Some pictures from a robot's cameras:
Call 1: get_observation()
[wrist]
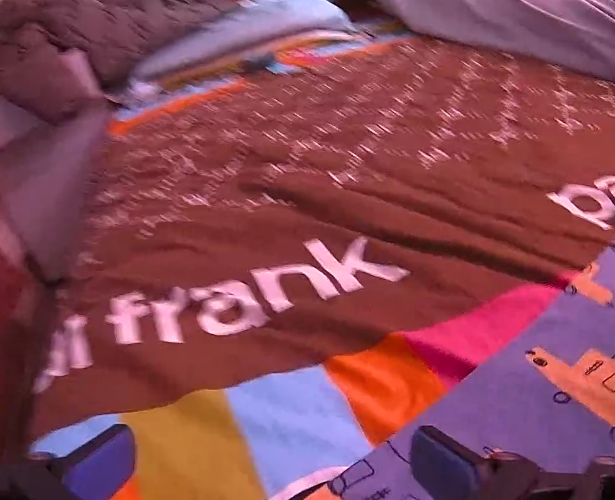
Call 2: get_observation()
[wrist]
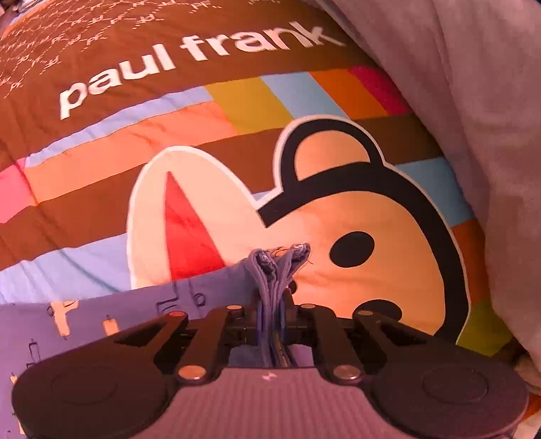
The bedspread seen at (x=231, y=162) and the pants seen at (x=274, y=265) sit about 13.0 centimeters from each other.
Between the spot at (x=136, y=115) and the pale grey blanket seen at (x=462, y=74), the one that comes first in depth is the pale grey blanket seen at (x=462, y=74).
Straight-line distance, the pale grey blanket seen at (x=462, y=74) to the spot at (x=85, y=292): 37.3 centimeters.
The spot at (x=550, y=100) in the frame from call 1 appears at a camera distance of 55.7 centimeters.
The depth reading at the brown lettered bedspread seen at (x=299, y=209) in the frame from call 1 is 42.2 centimeters.
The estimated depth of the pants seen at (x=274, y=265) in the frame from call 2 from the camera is 14.5 centimeters.
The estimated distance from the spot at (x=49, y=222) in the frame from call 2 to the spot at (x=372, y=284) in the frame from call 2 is 33.0 centimeters.
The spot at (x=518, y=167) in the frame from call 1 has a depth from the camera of 42.1 centimeters.
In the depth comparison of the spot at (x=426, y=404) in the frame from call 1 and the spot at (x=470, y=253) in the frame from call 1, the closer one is the spot at (x=426, y=404) in the frame from call 1.
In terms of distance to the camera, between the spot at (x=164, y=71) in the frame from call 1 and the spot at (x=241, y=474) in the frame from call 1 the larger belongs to the spot at (x=164, y=71) in the frame from call 1.
